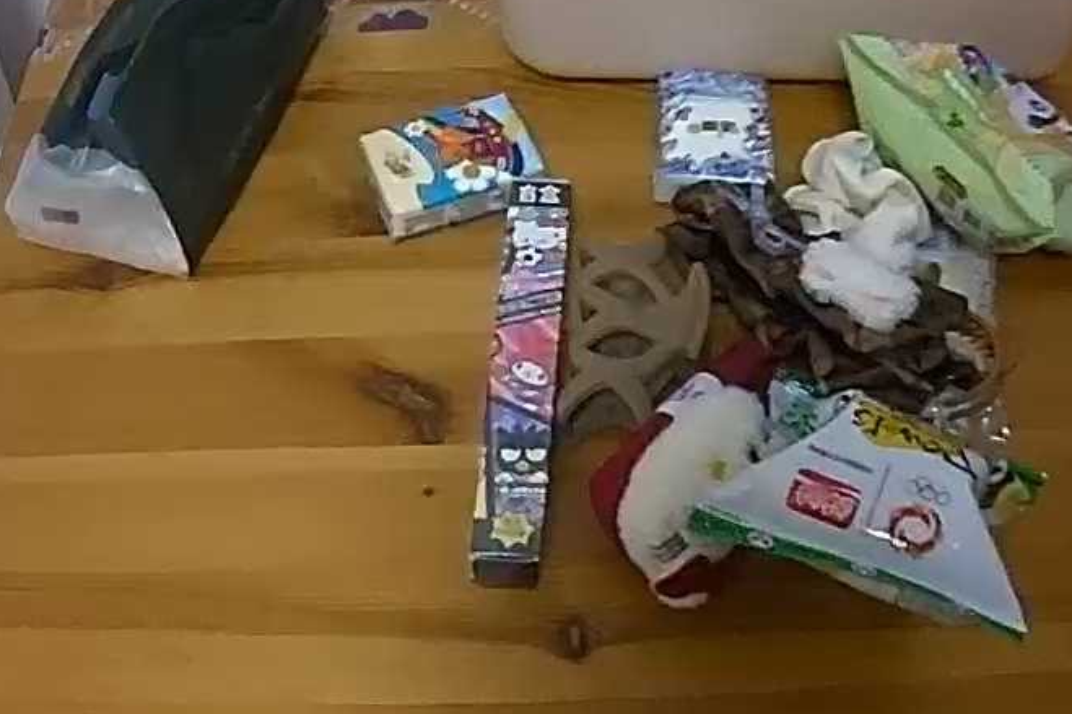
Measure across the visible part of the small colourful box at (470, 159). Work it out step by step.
True size ≈ 6.5 cm
Edges: (372, 191), (533, 139)
Size in the image = √((533 - 372)² + (191 - 139)²) = 169 px
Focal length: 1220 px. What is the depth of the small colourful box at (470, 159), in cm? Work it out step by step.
Distance = focal length · true size / size in the image = 1220 · 6.5 / 169 = 46.9 cm
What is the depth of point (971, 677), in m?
0.372
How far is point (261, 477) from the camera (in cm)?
40.9
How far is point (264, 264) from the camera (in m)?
0.450
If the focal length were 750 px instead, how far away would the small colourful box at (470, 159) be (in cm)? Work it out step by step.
Distance = focal length · true size / size in the image = 750 · 6.5 / 169 = 28.8 cm
